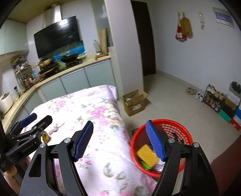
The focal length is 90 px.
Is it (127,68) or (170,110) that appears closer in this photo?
(127,68)

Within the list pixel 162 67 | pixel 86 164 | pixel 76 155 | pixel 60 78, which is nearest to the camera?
pixel 76 155

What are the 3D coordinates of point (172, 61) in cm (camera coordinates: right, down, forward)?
(118.9, -85.4, 173.0)

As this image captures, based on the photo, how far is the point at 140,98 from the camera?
46.53 inches

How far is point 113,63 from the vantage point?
118.0cm

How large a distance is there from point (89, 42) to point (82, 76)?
76.0cm

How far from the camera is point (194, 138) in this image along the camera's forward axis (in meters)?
0.732

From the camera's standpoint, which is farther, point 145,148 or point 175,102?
point 175,102

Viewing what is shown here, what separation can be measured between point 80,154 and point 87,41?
180.4 centimetres

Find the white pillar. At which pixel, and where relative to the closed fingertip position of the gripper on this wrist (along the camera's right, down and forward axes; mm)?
(125, 60), offset (61, -487, 891)

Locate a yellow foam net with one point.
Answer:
(148,153)

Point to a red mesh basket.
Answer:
(182, 128)

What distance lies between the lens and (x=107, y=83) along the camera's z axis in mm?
1372

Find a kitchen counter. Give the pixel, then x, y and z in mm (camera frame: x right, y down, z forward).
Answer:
(72, 68), at (-619, -400, 1070)

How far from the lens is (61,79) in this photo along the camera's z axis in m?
1.056

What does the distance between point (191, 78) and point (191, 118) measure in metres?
0.950

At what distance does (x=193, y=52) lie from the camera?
3.724ft

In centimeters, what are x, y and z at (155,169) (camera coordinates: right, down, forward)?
(13.2, 26.4, 25.3)

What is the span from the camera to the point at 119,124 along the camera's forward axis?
322 millimetres

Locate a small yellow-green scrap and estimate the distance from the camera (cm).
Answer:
(45,136), 26.4 cm

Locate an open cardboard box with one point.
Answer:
(134, 102)

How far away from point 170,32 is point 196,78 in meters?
1.078

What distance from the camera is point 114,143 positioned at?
250 millimetres
